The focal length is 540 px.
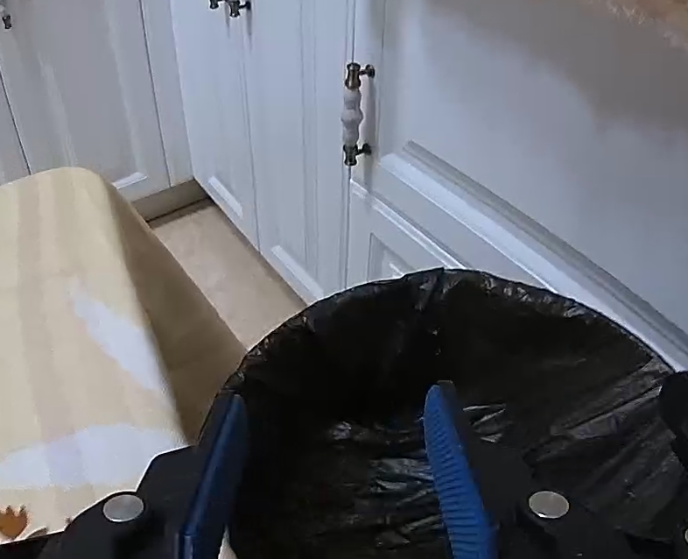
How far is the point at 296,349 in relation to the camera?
0.963 feet

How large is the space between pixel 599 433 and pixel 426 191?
1.026 ft

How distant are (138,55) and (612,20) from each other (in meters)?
0.909

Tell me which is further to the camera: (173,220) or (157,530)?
(173,220)

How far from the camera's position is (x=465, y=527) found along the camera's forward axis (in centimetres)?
8.4

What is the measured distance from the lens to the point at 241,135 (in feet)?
2.834

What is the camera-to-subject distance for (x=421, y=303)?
0.319 meters

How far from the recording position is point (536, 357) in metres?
0.324

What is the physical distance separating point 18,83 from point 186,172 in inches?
17.99

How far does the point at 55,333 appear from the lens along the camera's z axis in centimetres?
18.4

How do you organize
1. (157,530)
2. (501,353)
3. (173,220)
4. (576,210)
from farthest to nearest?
(173,220)
(576,210)
(501,353)
(157,530)

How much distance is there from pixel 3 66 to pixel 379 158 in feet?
2.405

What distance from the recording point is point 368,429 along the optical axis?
1.114 ft

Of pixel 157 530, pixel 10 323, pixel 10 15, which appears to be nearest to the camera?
pixel 157 530

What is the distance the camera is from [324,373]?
1.022ft

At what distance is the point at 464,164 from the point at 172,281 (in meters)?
0.277

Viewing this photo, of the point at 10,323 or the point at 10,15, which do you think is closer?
the point at 10,323

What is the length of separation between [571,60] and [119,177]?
3.276ft

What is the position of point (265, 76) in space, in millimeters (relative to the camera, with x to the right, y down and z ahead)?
(-108, -281, 704)

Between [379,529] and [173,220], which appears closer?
[379,529]

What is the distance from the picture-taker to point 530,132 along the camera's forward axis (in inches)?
15.40

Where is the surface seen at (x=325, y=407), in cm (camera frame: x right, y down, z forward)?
(-1.1, 7.8, 32.0)

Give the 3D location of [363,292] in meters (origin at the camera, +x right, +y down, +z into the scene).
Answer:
(0.011, 0.007, 0.311)
